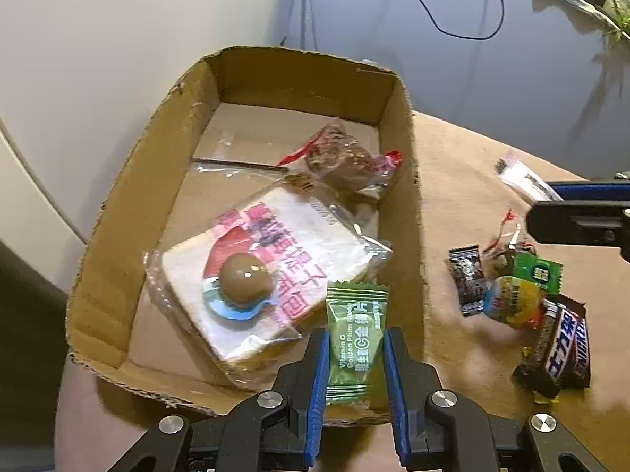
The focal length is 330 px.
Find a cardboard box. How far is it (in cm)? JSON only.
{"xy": [405, 126], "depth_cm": 21.5}
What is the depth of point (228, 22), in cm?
29.0
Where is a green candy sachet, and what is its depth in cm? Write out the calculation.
Pixel: (356, 336)
Opposite edges: (356, 404), (357, 281)
Size in the image = √((357 − 356)² + (404 − 281)²) = 123 px
Physical size ≈ 4.7 cm
Depth = focal length × physical size / size in the image = 330 × 4.7 / 123 = 12.6 cm
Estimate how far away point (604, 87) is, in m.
0.535
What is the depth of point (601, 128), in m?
0.639
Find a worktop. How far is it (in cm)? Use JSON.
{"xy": [469, 177], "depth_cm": 28.5}
